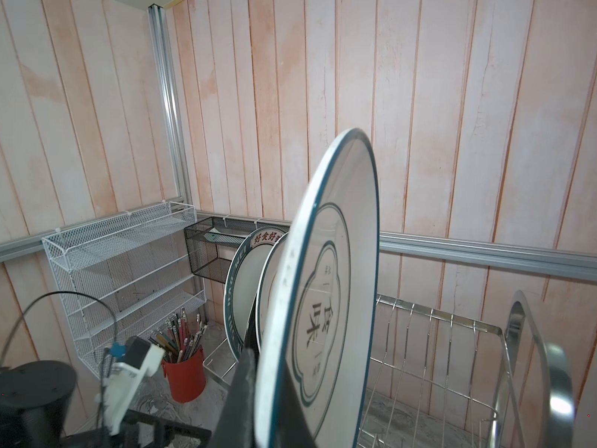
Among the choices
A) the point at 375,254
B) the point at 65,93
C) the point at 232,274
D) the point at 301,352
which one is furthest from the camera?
the point at 65,93

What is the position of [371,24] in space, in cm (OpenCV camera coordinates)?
(13.4, -35.5, 49.8)

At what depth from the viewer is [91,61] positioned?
1.734 ft

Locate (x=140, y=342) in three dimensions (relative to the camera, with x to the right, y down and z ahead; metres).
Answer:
(-0.206, 0.144, 0.300)

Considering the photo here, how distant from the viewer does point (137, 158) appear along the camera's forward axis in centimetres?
64.5

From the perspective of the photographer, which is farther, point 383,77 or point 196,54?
point 196,54

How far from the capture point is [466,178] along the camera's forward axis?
50.1cm

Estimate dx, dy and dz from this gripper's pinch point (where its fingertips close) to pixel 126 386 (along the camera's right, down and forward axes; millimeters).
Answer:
(-187, 131, 176)

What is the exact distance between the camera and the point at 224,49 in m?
0.63

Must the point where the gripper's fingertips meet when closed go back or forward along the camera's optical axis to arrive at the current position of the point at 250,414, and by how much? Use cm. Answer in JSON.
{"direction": "back", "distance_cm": 3.4}

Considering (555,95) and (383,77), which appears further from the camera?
(383,77)

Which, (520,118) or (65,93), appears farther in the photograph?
(65,93)

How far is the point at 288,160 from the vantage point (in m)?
0.63

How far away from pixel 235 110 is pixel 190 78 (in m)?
0.18

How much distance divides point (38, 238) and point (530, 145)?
90.9cm

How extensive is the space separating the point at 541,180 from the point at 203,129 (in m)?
0.73

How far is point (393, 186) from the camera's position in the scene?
554mm

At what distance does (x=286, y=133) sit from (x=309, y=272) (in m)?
0.56

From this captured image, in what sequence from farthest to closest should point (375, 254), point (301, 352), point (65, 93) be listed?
point (65, 93) → point (375, 254) → point (301, 352)

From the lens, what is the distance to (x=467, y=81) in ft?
1.52

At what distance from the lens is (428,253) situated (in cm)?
53.3

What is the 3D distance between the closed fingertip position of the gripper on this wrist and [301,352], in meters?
0.03

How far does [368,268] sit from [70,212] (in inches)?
26.51

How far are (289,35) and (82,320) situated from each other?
76.5 centimetres

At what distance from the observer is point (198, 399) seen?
610 millimetres

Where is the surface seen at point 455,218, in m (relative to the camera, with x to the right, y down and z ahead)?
(0.287, -0.010, 0.523)

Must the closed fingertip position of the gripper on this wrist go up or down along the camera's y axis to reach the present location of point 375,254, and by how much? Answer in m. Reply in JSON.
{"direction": "up", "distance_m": 0.029}
